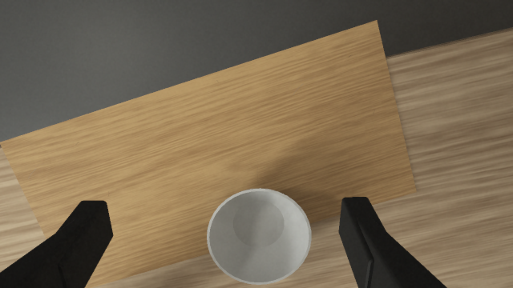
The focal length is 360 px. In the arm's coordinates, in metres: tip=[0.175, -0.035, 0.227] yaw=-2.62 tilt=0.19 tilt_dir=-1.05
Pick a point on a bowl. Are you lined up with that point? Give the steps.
Bowl: at (258, 236)
Where the gripper would land: (245, 108)
Error right in the picture ≈ 0.016 m
Error up in the picture ≈ -0.164 m
Picture right, in the arm's axes = (cos(yaw), sin(yaw)) = (cos(-2.62), sin(-2.62)) = (-0.867, -0.498)
Picture up, in the arm's axes = (-sin(yaw), cos(yaw)) = (0.498, -0.867)
Move = error right × picture right + error up × picture up = 0.016 × (-0.867, -0.498) + (-0.164) × (0.498, -0.867) = (-0.096, 0.134) m
Goal = tip + move = (0.175, -0.035) + (-0.096, 0.134) = (0.079, 0.099) m
Distance to move = √((-0.096)² + 0.134²) = 0.165 m
Lined up (within 0.02 m)? 0.165 ≥ 0.02, so no
